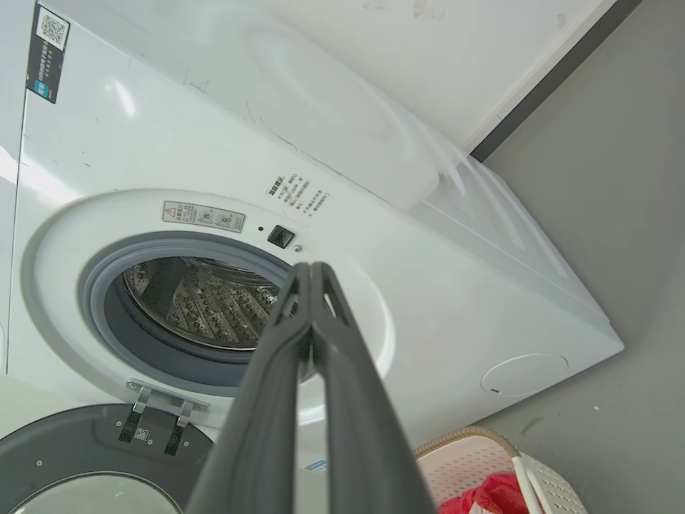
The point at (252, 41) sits 41.9 cm from the camera.
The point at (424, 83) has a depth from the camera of 81.5 cm.
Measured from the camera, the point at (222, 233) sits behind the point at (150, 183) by 6.2 cm.
